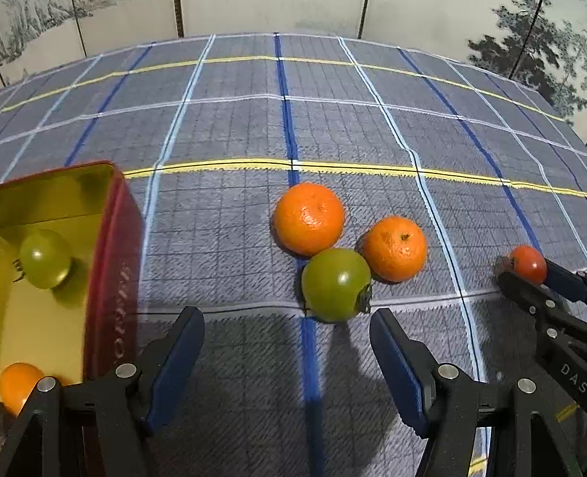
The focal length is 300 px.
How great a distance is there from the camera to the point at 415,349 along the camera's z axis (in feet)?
0.28

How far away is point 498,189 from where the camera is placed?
0.749 feet

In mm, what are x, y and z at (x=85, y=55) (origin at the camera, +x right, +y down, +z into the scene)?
(-755, -669, 718)

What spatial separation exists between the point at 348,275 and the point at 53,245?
0.17 m

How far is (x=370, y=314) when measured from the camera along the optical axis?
15.8cm

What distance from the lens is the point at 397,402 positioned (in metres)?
0.08

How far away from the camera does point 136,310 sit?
145 millimetres

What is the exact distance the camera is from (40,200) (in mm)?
151

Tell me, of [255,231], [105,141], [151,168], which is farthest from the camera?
[105,141]

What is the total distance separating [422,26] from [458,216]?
72.7cm

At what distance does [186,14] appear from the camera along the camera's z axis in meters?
0.57

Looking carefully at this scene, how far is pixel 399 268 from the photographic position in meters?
0.15

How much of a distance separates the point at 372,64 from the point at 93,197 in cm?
37.7

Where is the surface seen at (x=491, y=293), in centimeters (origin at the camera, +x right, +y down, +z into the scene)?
(13.8, 3.9, 16.9)

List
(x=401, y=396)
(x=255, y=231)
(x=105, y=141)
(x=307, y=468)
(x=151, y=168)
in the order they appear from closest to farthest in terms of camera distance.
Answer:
(x=401, y=396)
(x=307, y=468)
(x=255, y=231)
(x=151, y=168)
(x=105, y=141)

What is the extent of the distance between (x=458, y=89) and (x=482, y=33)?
1.658ft

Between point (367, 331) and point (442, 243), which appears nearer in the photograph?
point (367, 331)

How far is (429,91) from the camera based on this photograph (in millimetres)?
323

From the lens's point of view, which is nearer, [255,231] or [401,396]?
[401,396]

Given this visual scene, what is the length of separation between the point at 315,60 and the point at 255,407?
1.257 feet

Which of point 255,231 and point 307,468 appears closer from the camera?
point 307,468

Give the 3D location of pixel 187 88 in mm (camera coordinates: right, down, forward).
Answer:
(-116, -166, 280)

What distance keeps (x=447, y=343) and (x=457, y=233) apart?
85 millimetres
